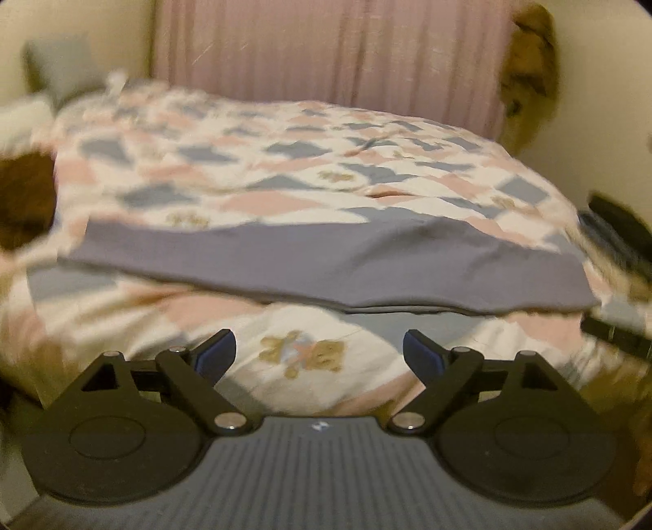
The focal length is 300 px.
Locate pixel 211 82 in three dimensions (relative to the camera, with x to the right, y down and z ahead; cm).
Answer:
(-77.9, -127.1, 181.1)

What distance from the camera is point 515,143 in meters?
1.949

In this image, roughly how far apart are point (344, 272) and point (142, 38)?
2275 mm

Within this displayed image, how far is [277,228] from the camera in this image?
0.466 metres

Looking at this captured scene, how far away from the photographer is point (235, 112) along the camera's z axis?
45.10 inches

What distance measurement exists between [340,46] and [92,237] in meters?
1.944

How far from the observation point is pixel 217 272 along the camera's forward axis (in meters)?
0.367

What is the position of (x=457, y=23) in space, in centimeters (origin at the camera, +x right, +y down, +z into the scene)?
(95.7, -166.7, 149.0)

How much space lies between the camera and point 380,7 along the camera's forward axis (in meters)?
1.470

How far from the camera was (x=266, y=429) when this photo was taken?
58 millimetres

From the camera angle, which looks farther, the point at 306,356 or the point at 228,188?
the point at 228,188

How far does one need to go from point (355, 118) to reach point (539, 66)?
4.795 feet

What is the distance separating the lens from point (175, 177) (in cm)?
60.8

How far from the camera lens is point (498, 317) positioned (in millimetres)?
353

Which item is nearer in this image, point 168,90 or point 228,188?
point 228,188

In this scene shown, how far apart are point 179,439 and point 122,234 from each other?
471 millimetres

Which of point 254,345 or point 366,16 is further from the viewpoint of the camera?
point 366,16

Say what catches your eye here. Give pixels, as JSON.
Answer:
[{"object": "long band", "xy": [326, 261]}]
